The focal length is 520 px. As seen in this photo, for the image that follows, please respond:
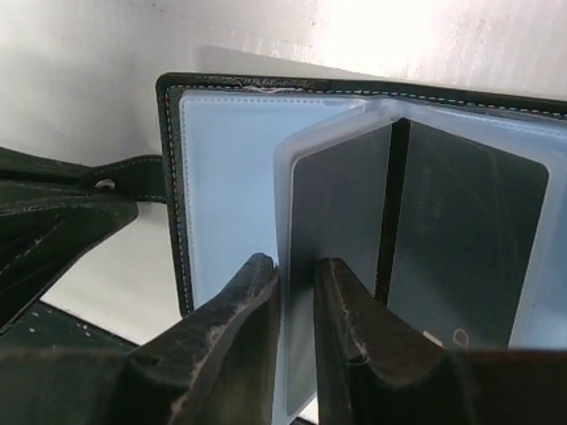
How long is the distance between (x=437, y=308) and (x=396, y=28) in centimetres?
9.4

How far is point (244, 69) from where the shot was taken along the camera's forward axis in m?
0.18

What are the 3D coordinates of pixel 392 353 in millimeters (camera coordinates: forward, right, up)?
(75, 16, -20)

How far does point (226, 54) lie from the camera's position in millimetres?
184

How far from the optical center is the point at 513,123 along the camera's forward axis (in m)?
0.15

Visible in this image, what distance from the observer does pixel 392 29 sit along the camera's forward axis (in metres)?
0.16

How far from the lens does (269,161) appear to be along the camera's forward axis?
0.18 m

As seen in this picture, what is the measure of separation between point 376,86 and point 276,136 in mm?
37

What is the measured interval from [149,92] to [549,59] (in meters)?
0.14

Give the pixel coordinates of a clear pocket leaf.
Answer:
[329,138]

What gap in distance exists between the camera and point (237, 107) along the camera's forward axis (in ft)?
0.57

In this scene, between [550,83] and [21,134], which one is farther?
[21,134]

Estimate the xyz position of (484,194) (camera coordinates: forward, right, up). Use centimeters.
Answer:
(15.8, 6.3, 0.6)

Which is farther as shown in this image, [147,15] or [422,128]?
[147,15]

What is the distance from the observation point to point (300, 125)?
173 millimetres

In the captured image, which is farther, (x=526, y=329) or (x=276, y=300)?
(x=526, y=329)

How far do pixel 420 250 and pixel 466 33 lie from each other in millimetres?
71

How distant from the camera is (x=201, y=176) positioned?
18.7 cm
